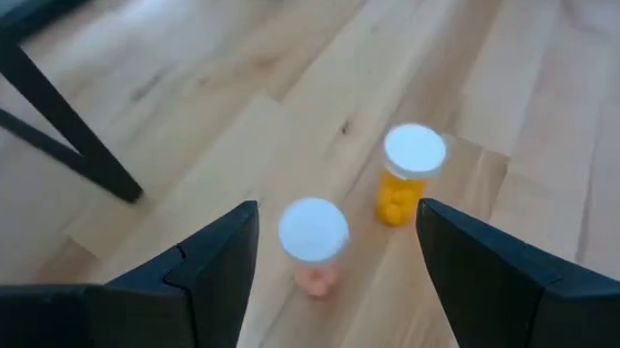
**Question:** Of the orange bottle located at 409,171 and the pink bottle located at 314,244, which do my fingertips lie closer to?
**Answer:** The pink bottle.

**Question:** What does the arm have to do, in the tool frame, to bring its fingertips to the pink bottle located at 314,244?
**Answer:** Left by 0.6 cm, down by 2.1 cm, forward by 1.6 cm.

